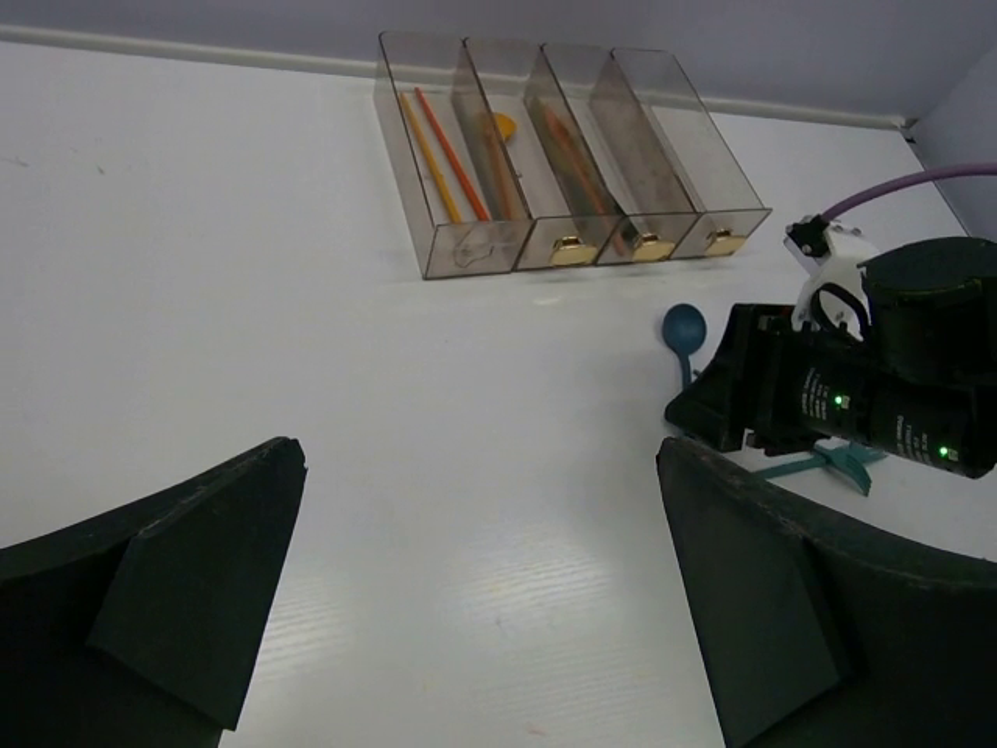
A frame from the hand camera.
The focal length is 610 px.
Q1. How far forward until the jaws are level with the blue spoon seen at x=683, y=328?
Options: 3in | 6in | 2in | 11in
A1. 11in

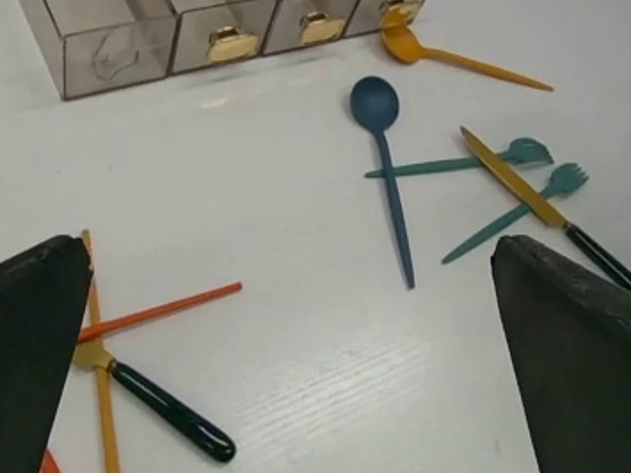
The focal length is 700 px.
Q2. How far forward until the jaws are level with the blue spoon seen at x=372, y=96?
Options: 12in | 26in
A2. 12in

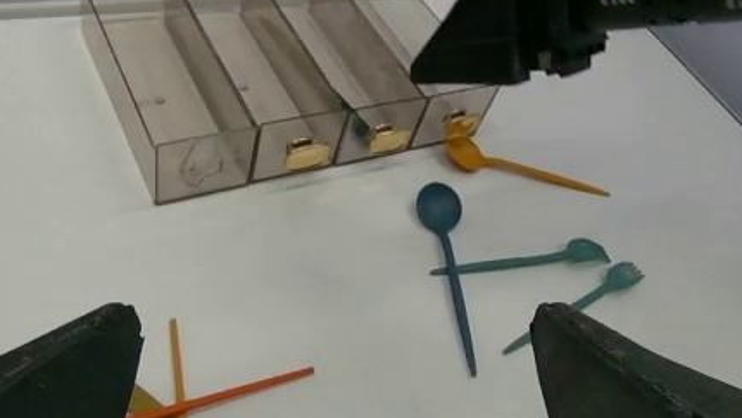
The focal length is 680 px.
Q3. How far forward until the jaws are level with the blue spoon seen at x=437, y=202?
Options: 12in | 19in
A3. 12in

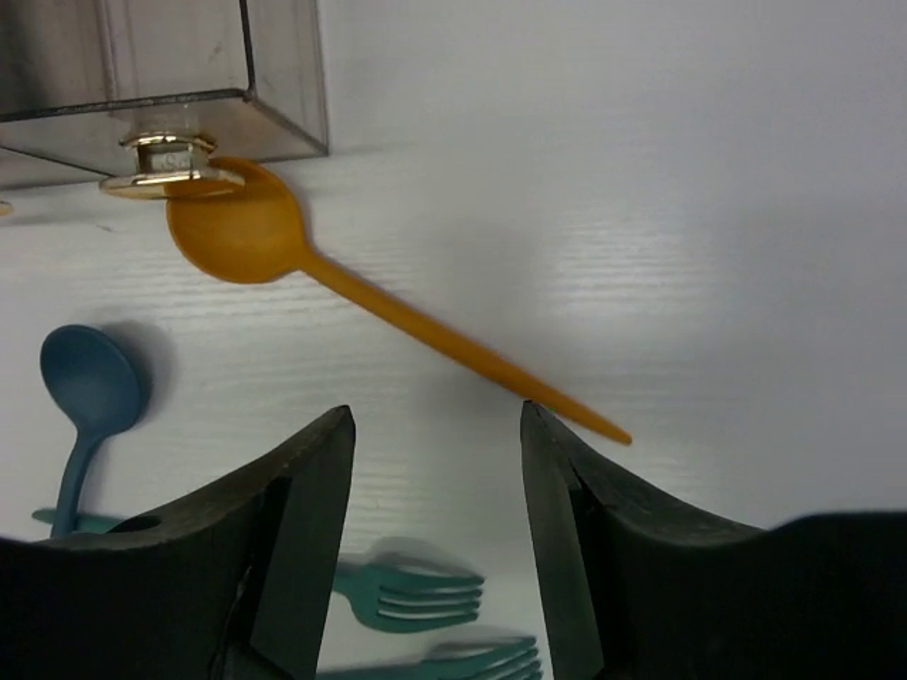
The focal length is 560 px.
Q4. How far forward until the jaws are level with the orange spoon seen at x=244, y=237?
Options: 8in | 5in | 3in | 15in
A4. 3in

